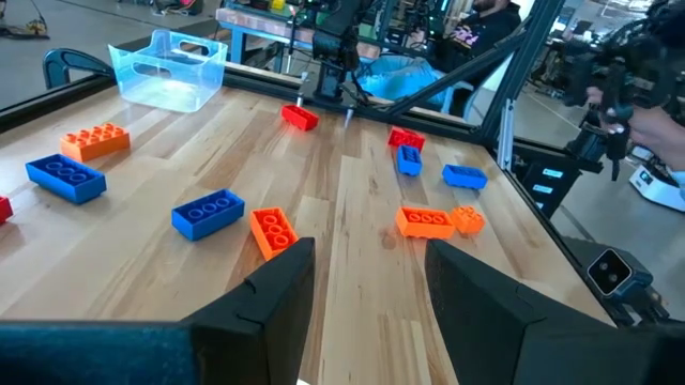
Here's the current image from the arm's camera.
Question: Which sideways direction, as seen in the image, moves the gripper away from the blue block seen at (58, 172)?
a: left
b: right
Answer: b

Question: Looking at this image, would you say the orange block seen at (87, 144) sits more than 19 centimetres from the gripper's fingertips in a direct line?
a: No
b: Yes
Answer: b

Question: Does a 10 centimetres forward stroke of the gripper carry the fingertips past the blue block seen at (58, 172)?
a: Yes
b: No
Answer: b

